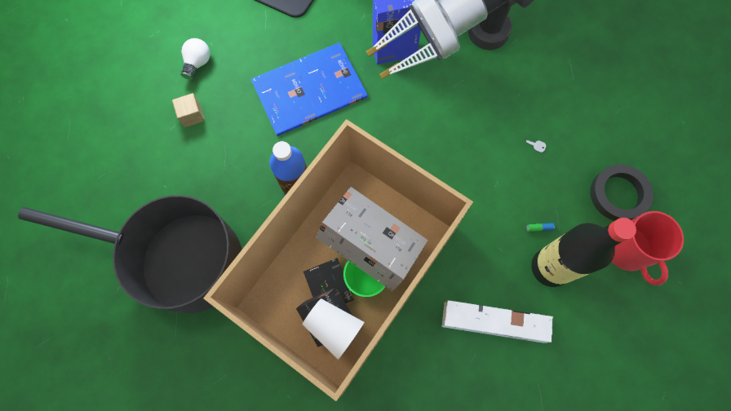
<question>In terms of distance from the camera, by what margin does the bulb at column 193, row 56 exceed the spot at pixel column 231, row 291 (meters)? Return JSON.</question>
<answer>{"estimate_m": 0.195}</answer>
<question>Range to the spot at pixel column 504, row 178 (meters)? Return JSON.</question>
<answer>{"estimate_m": 1.041}</answer>
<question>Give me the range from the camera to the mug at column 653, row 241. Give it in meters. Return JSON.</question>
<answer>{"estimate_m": 0.979}</answer>
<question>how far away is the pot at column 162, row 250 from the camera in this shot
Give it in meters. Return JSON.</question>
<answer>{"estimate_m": 1.003}</answer>
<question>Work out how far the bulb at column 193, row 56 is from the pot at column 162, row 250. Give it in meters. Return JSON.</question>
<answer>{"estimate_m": 0.408}</answer>
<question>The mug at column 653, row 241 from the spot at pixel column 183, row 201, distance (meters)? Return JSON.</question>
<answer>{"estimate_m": 0.884}</answer>
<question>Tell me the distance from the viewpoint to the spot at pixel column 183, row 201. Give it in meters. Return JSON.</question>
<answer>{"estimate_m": 0.944}</answer>
